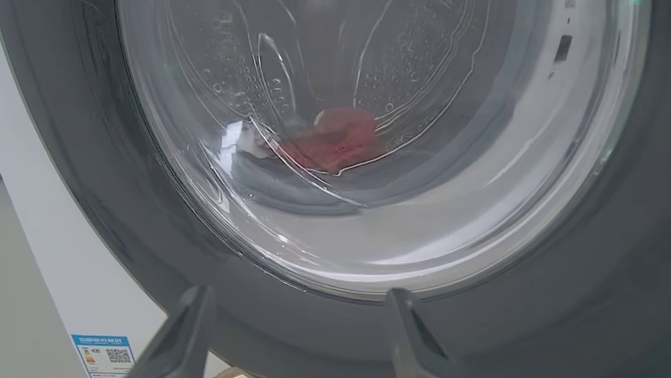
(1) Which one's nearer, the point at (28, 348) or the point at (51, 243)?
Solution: The point at (51, 243).
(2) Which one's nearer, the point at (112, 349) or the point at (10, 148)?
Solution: The point at (10, 148).
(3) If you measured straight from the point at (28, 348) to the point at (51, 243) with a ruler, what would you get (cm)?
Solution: Approx. 32.2 cm.
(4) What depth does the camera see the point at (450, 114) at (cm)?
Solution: Approx. 39.8 cm.
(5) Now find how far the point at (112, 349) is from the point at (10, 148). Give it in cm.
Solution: Approx. 24.3 cm.
